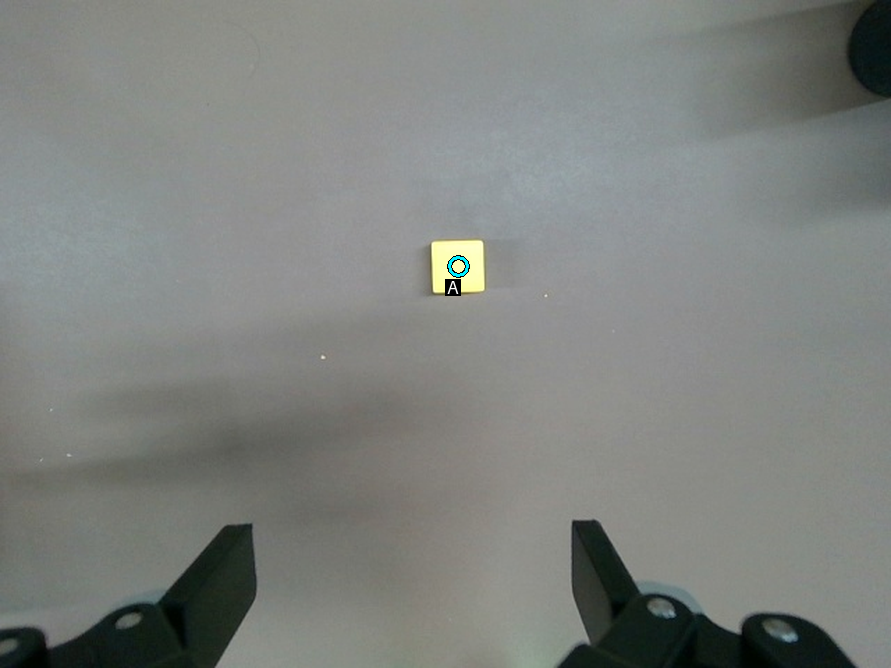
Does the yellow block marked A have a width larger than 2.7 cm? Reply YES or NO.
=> YES
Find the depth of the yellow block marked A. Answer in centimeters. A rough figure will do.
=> approximately 52 cm
